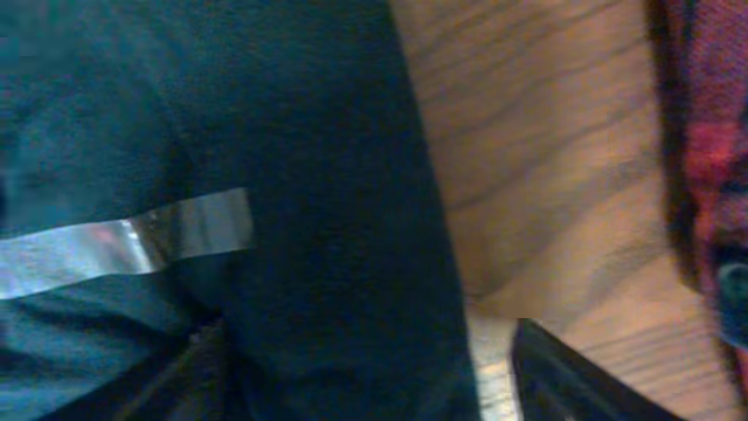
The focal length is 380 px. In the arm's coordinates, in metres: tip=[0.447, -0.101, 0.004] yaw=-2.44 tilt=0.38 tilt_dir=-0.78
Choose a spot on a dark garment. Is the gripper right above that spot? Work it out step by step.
Dark garment: pixel (180, 99)
Where the gripper would land: (369, 348)
Gap right in the image ≈ -0.044 m
Gap up in the image ≈ 0.061 m
Image right, in the arm's axes = (cos(yaw), sin(yaw)) = (cos(-2.44), sin(-2.44)) = (-0.764, -0.645)
Image up, in the arm's axes = (-sin(yaw), cos(yaw)) = (0.645, -0.764)
Move = gap right * image right + gap up * image up = -0.044 * (-0.764, -0.645) + 0.061 * (0.645, -0.764) = (0.073, -0.018) m
New position = tip + move = (0.447, -0.101) + (0.073, -0.018) = (0.520, -0.119) m
Distance to move = sqrt(0.073^2 + (-0.018)^2) = 0.075 m
Lined up (within 0.02 m)? 0.075 >= 0.02, so no
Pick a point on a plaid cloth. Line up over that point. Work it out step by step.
Plaid cloth: pixel (707, 21)
Where the gripper would land: (369, 348)
Gap right in the image ≈ 0.076 m
Gap up in the image ≈ 0.078 m
Image right, in the arm's axes = (cos(yaw), sin(yaw)) = (cos(-2.44), sin(-2.44)) = (-0.764, -0.645)
Image up, in the arm's axes = (-sin(yaw), cos(yaw)) = (0.645, -0.764)
Move = gap right * image right + gap up * image up = 0.076 * (-0.764, -0.645) + 0.078 * (0.645, -0.764) = (-0.008, -0.109) m
New position = tip + move = (0.447, -0.101) + (-0.008, -0.109) = (0.439, -0.210) m
Distance to move = sqrt((-0.008)^2 + (-0.109)^2) = 0.109 m
Lined up to begin with (within 0.02 m)? 0.109 >= 0.02, so no
